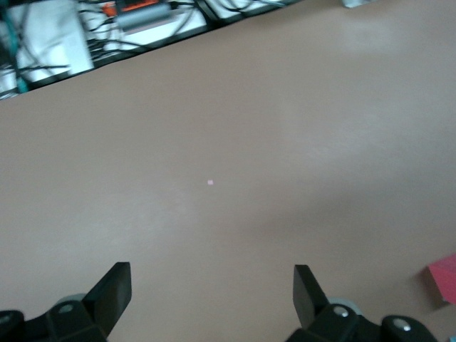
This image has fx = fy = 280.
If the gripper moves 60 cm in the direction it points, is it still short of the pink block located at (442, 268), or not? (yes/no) No
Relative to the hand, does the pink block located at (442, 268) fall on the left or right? Right, that's it.
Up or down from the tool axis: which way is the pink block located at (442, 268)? Move down.
